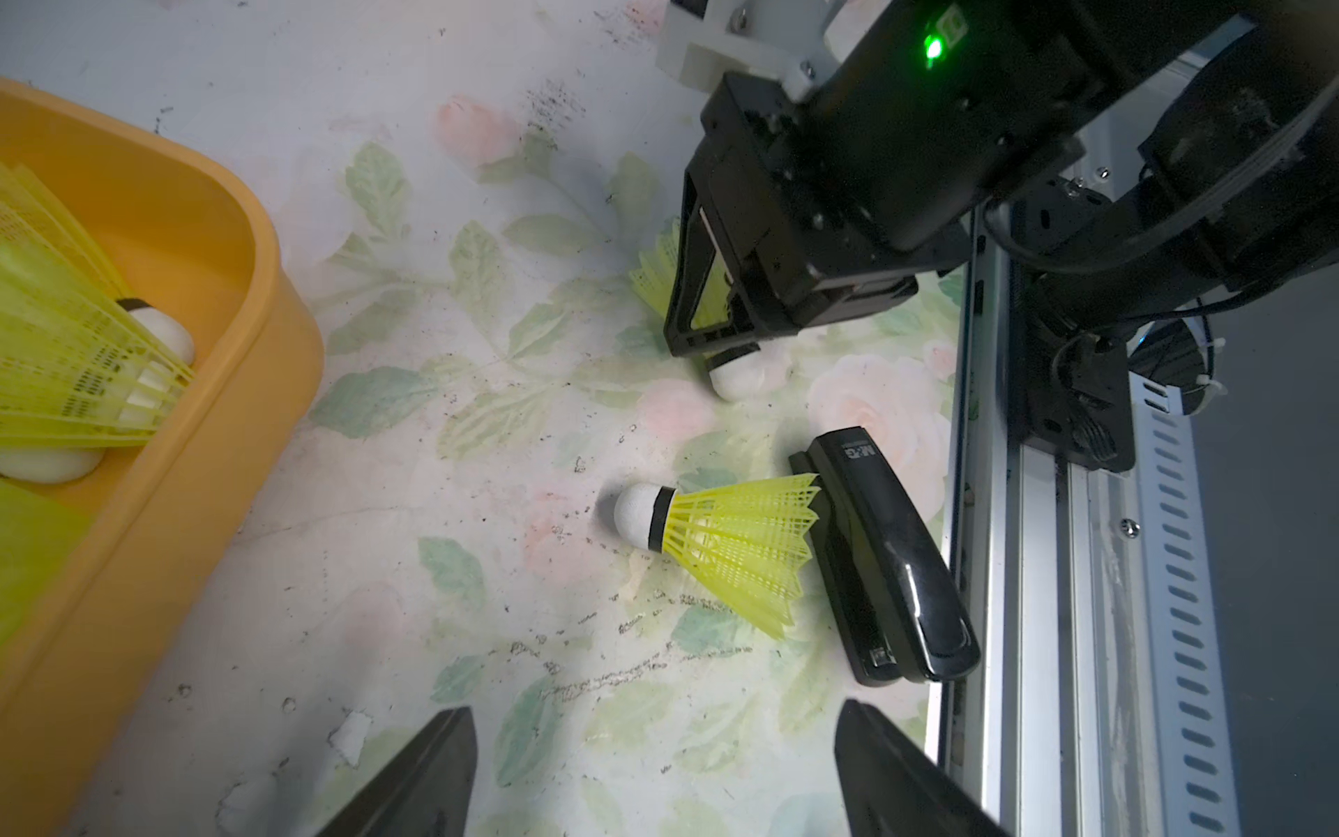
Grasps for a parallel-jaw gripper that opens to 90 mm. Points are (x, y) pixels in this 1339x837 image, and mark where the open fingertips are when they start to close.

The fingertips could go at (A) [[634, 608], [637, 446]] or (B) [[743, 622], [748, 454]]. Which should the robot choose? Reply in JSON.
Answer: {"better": "A", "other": "slips"}

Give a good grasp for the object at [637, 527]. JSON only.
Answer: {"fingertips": [[736, 647], [778, 465]]}

